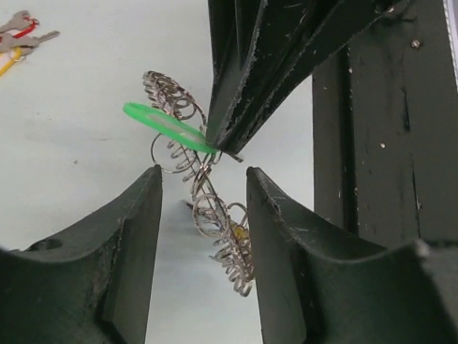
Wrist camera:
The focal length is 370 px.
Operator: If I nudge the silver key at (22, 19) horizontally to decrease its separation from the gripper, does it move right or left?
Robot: right
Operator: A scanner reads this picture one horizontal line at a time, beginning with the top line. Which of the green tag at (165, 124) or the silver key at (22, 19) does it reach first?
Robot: the silver key
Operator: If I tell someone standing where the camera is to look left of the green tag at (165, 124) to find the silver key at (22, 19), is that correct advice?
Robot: yes
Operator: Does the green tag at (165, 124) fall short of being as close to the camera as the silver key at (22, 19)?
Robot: no
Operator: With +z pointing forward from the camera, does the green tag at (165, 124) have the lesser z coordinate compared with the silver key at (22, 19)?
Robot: yes
